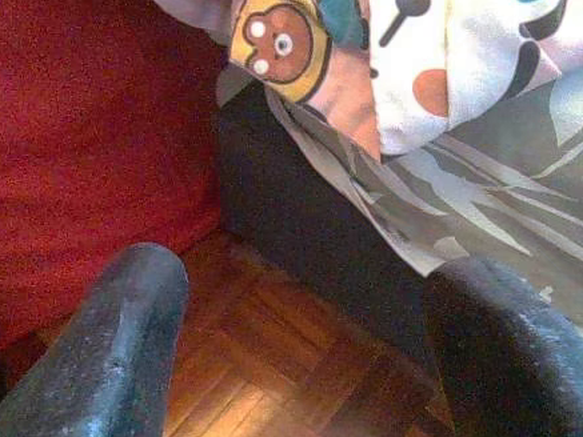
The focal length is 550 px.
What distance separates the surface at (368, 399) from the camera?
The camera is 589 millimeters from the surface at (368, 399).
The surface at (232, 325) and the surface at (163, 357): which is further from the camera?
Probably the surface at (232, 325).
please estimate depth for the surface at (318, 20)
Approximately 344 millimeters.
